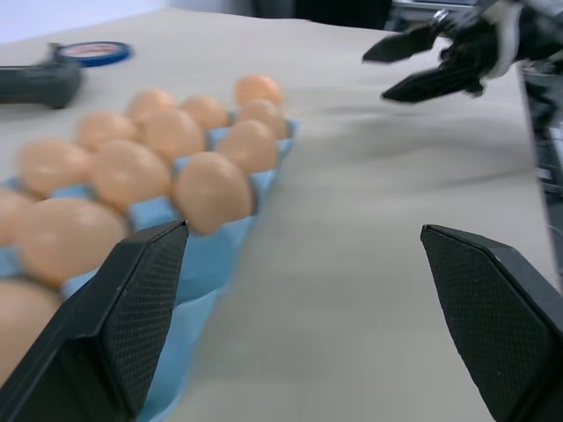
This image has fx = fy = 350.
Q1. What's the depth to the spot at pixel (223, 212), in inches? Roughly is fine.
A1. 7 inches from the camera.

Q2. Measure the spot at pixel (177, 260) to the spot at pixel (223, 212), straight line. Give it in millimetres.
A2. Looks like 92 millimetres.

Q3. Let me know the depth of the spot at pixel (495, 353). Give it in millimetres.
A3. Somewhere near 68 millimetres.

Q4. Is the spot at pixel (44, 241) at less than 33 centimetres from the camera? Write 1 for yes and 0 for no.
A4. 1

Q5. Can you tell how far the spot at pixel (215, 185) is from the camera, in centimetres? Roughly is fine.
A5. Around 18 centimetres.

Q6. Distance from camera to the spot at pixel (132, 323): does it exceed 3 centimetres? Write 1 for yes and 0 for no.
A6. 1

